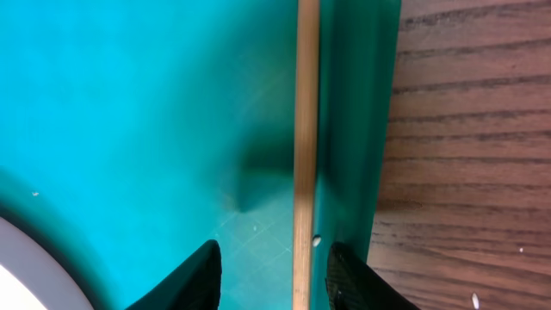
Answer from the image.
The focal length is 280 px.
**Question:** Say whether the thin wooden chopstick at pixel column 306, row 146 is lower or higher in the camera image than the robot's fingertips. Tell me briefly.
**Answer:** In the camera image, the thin wooden chopstick at pixel column 306, row 146 appears higher than the robot's fingertips.

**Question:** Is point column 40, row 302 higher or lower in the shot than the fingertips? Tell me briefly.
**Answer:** In the shot, point column 40, row 302 appears lower than the fingertips.

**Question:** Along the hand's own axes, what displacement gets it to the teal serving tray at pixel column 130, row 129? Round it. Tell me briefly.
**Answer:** It's 5cm left, 4cm up and 3cm forward in the gripper's frame.

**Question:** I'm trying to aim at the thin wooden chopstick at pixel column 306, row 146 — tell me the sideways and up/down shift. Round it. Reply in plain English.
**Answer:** Needs 1cm right and 4cm up to point at the thin wooden chopstick at pixel column 306, row 146.

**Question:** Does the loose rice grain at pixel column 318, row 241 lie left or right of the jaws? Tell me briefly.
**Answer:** Right.

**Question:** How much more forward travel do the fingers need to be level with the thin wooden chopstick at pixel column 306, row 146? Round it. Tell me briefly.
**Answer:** 1cm forward.

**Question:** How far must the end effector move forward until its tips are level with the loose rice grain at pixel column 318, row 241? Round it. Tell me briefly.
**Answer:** That'd be 1cm.

